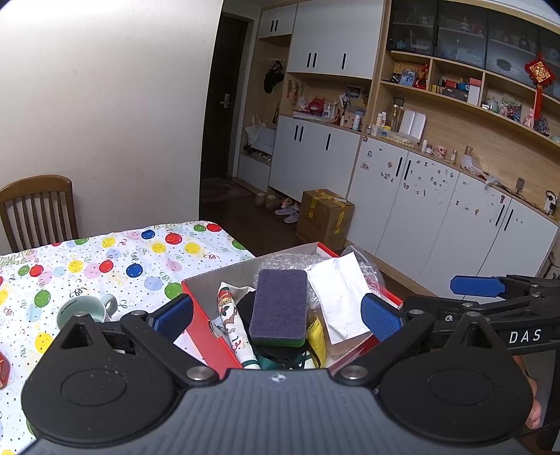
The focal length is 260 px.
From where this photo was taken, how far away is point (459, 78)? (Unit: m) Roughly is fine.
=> 1.3 metres
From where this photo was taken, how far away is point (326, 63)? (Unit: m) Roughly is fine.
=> 1.9 metres
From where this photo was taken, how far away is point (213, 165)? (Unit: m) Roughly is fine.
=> 3.1 metres
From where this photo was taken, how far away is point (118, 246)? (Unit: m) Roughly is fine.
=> 0.5 metres
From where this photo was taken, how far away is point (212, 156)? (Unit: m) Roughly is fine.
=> 3.0 metres
